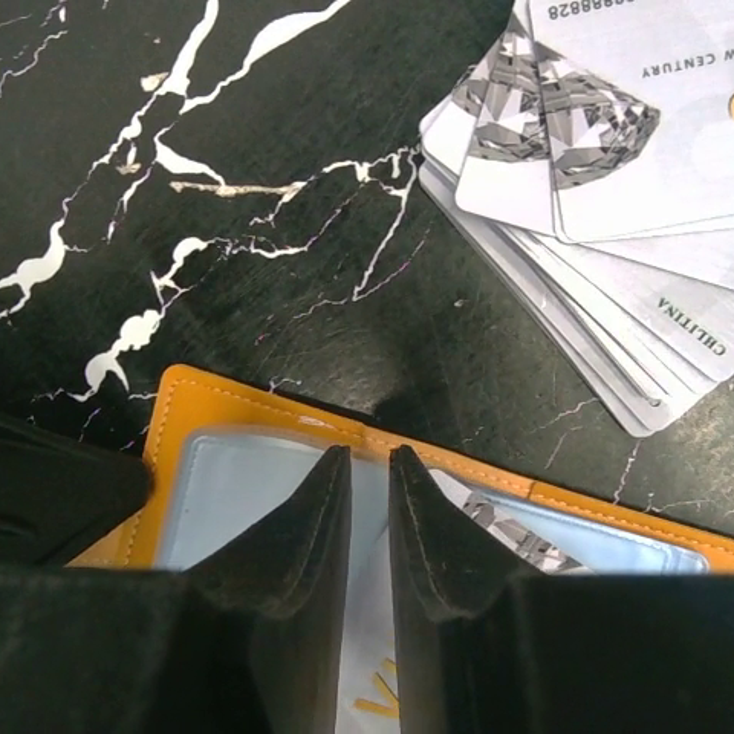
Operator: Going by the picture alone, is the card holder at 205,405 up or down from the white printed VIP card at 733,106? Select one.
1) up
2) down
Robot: 2) down
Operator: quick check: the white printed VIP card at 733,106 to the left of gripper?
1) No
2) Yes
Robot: 1) No
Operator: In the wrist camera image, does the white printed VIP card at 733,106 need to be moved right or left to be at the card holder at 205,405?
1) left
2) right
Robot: 1) left
